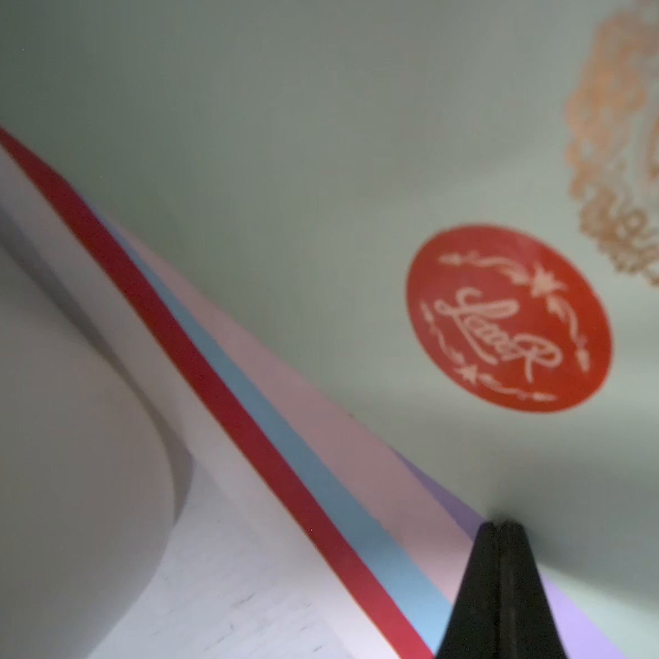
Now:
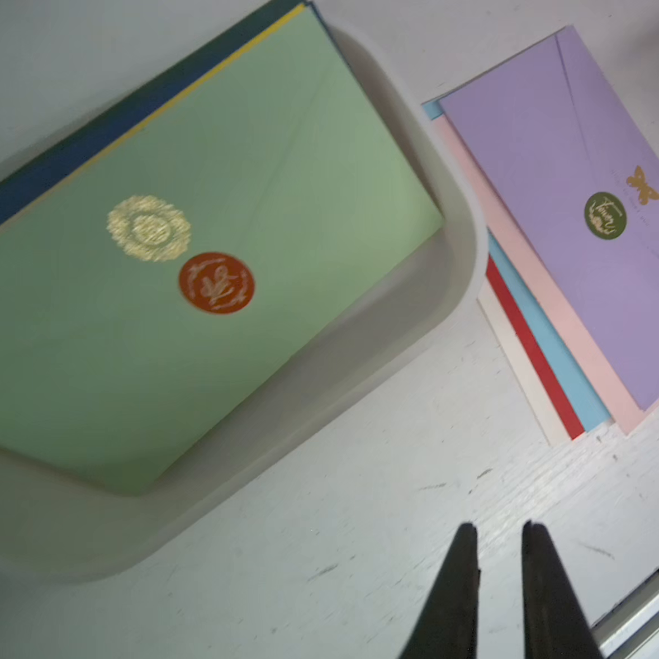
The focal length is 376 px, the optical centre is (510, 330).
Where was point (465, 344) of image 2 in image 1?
[232, 598]
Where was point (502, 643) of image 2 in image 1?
out of view
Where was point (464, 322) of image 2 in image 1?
[218, 556]
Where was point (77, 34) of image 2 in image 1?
out of view
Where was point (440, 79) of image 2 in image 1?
out of view
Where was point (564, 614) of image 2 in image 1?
on the gripper
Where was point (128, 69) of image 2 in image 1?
out of view
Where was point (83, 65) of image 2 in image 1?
out of view
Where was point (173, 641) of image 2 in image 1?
out of view
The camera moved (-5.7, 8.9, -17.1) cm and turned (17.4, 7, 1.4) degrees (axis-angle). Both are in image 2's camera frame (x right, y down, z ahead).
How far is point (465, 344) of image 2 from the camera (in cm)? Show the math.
Match in image 1: (232, 598)
Lens distortion: small, but non-square pixels can throw off triangulation
Depth by eye ≈ 23.9 cm
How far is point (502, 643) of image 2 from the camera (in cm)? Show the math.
Match in image 1: out of view, so can't triangulate
Depth by eye ≈ 23.4 cm
